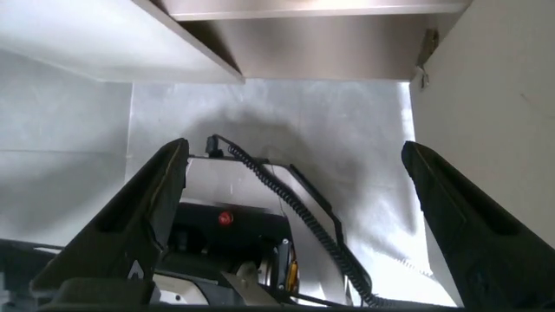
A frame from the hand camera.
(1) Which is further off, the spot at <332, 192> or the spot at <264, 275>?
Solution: The spot at <332, 192> lies farther out.
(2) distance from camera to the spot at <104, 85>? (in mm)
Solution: The camera is 829 mm from the spot at <104, 85>.
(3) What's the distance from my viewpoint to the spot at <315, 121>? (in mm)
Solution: About 777 mm from the camera.
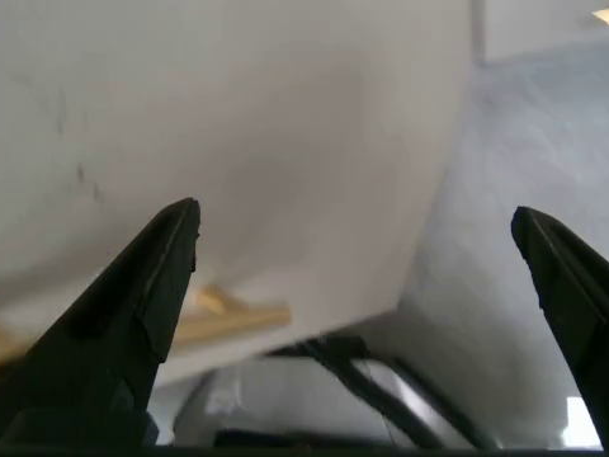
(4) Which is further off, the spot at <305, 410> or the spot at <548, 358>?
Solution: The spot at <548, 358> lies farther out.
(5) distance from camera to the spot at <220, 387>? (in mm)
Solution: The camera is 577 mm from the spot at <220, 387>.
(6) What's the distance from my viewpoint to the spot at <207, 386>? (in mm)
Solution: About 587 mm from the camera.
